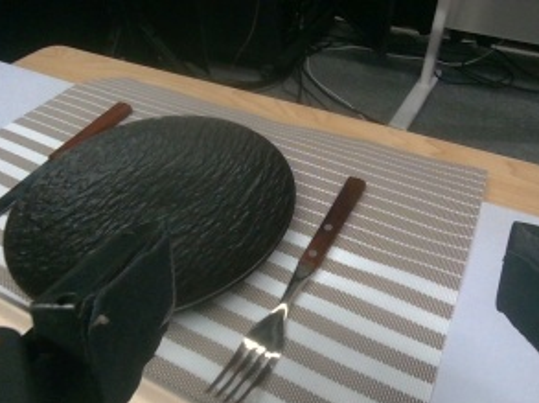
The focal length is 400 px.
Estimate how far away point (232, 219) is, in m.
0.297
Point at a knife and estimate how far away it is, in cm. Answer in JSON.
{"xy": [122, 109], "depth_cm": 40.7}
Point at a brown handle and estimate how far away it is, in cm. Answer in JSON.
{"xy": [354, 186], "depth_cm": 32.3}
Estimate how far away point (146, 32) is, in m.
1.434
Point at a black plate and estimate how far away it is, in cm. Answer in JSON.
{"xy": [192, 170], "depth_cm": 33.6}
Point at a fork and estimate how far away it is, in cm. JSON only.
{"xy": [249, 367], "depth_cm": 23.2}
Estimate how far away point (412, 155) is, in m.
0.383
